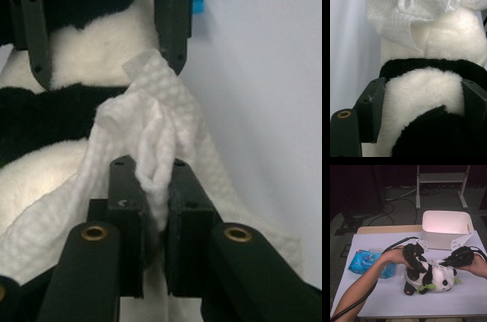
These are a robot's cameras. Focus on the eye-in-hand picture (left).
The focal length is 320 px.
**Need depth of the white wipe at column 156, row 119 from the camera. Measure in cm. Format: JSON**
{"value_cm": 12.0}

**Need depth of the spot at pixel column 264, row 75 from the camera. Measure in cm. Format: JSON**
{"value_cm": 31.8}

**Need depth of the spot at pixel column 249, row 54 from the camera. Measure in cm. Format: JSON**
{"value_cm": 32.8}

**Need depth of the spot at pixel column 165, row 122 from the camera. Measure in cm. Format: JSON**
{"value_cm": 12.1}

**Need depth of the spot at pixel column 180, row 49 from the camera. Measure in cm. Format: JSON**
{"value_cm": 14.8}

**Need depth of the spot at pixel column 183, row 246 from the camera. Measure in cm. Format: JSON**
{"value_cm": 7.8}

